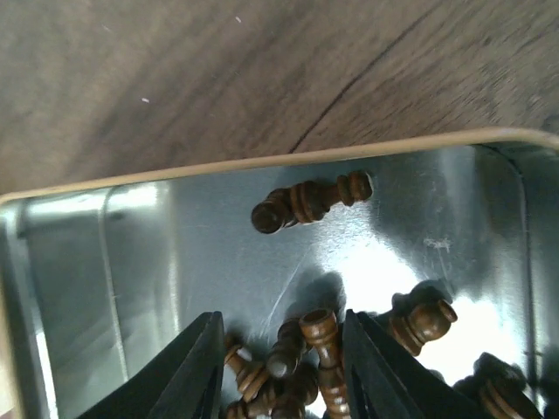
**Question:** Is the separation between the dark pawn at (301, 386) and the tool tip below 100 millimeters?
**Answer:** Yes.

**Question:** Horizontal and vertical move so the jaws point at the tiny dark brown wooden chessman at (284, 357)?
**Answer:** 1 millimeter right; 28 millimeters down.

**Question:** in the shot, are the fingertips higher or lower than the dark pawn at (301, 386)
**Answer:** In the shot, the fingertips appear higher than the dark pawn at (301, 386).

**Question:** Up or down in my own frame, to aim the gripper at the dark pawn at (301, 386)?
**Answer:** You'd move down.

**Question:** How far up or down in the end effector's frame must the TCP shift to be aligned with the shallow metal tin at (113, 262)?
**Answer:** Move the gripper 28 millimeters down.

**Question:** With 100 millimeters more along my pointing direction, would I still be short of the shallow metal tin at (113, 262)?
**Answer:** No.

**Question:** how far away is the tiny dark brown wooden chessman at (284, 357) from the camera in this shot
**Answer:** Approximately 122 millimeters.

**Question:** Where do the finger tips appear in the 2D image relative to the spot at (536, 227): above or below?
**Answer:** In the 2D image, the finger tips are below the spot at (536, 227).

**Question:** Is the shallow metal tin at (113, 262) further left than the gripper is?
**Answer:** Yes.

